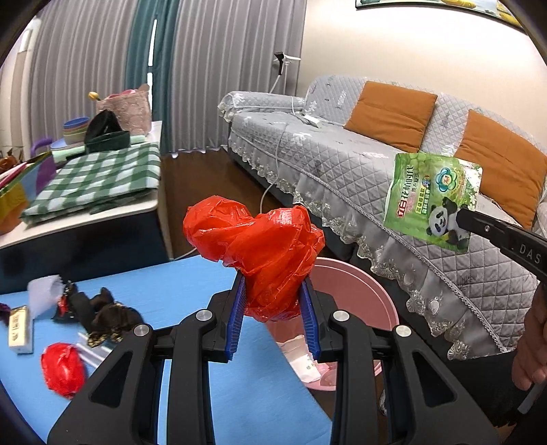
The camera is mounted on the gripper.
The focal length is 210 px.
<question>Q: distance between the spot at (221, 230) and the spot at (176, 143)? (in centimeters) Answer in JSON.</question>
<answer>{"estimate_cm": 208.1}</answer>
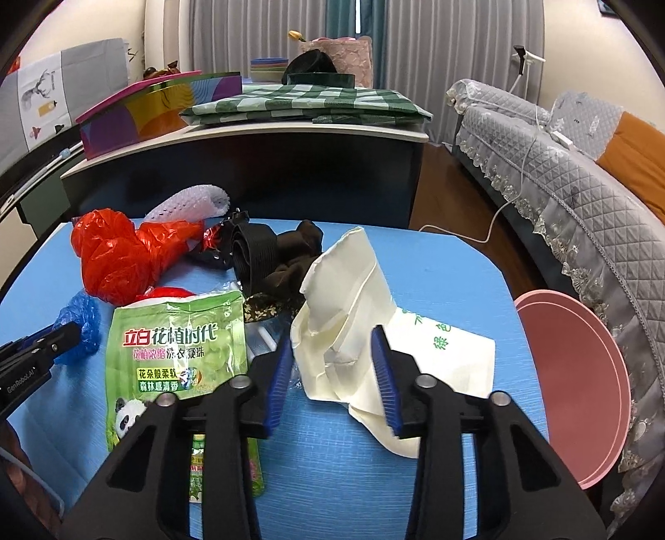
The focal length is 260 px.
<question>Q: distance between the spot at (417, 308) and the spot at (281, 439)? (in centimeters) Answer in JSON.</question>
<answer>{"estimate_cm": 12.9}</answer>
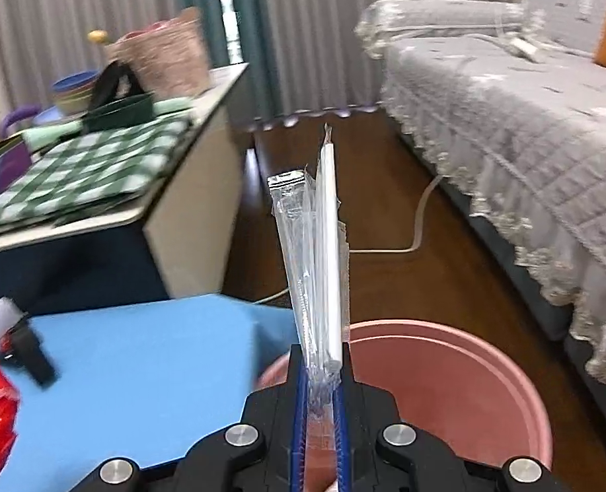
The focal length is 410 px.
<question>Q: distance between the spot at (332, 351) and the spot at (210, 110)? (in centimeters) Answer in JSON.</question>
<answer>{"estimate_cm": 67.9}</answer>
